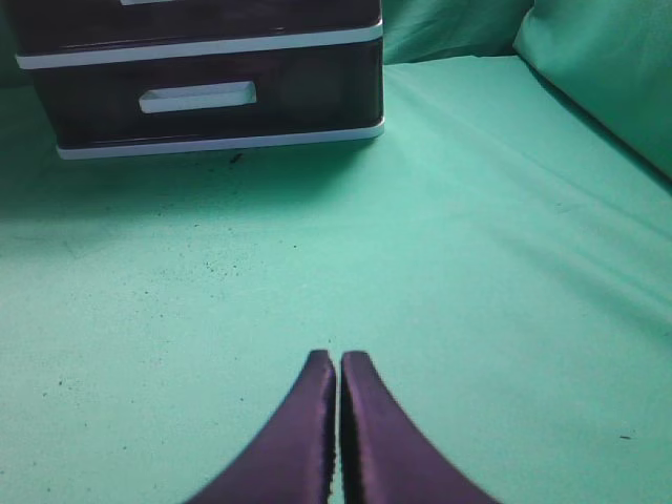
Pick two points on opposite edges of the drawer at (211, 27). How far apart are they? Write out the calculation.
True size: about 30.5 cm
Endpoints: (13, 27), (365, 27)
Size in the image = 365 - 13 = 352 px
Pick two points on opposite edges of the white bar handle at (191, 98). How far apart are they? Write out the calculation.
True size: about 10.4 cm
Endpoints: (139, 103), (256, 92)
Size in the image = sqrt((256 - 139)^2 + (103 - 92)^2) = 118 px
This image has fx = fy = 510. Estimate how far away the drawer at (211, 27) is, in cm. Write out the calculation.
Depth = focal length * true size / size in the image = 510 * 30.5 / 352 = 44.2 cm
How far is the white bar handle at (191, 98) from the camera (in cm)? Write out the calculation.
Depth = focal length * true size / size in the image = 510 * 10.4 / 118 = 44.9 cm
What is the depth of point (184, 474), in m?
0.25
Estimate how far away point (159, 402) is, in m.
0.28
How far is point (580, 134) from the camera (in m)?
0.47
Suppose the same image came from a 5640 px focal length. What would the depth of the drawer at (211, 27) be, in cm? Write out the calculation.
Depth = focal length * true size / size in the image = 5640 * 30.5 / 352 = 488.7 cm
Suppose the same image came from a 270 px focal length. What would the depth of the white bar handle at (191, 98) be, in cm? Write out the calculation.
Depth = focal length * true size / size in the image = 270 * 10.4 / 118 = 23.8 cm
